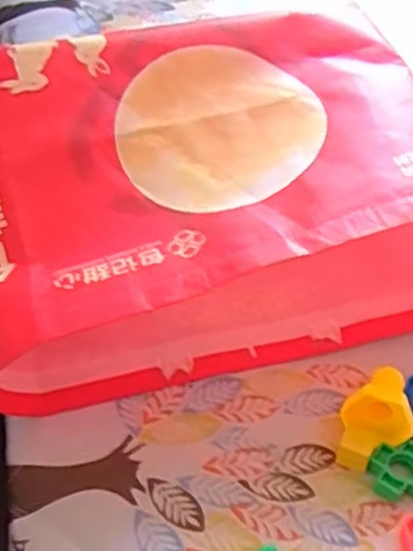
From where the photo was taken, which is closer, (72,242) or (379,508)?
(379,508)

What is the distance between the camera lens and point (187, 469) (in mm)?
477

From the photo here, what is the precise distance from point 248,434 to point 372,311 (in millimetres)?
141

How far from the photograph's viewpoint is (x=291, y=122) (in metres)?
0.546

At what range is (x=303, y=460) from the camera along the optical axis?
0.484 metres

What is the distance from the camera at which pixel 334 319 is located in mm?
563

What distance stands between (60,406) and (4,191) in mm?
148

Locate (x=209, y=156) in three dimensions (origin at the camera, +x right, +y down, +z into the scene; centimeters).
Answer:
(0.3, -8.1, 54.0)

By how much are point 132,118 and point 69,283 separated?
133 mm

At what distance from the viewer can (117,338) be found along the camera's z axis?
21.33 inches

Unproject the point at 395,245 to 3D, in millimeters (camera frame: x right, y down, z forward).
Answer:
(146, -23, 593)

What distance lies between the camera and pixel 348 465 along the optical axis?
18.83 inches

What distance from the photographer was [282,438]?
1.625 feet

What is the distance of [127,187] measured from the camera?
0.522m

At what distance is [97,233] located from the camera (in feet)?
1.679

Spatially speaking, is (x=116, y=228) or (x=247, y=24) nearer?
(x=116, y=228)

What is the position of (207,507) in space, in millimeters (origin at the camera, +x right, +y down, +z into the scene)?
(1, 141, 460)

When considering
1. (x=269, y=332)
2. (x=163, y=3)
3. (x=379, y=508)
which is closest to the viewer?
(x=379, y=508)

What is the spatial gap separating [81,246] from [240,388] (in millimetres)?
143

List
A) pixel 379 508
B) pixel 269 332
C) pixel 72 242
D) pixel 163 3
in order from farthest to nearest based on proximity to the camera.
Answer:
pixel 163 3, pixel 269 332, pixel 72 242, pixel 379 508

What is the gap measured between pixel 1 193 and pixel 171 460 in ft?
0.688

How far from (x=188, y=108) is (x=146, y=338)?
0.541ft
